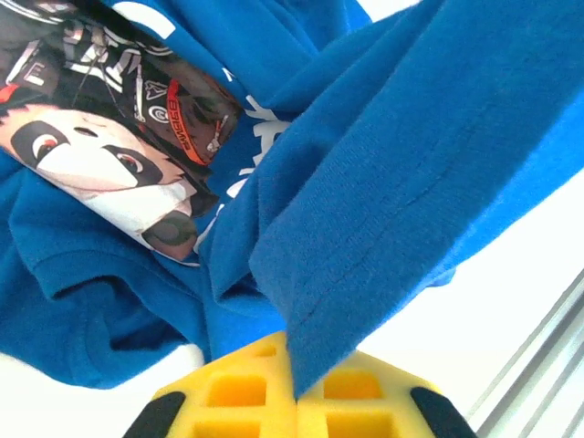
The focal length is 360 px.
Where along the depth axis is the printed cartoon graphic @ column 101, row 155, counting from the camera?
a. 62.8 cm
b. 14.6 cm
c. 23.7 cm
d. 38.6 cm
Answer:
b
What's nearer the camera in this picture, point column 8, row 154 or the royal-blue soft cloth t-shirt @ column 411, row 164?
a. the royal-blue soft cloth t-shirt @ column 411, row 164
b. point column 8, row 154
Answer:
a
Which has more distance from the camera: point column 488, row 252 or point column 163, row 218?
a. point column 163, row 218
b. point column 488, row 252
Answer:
b
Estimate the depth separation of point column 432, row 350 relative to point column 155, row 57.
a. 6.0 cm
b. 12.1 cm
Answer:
a
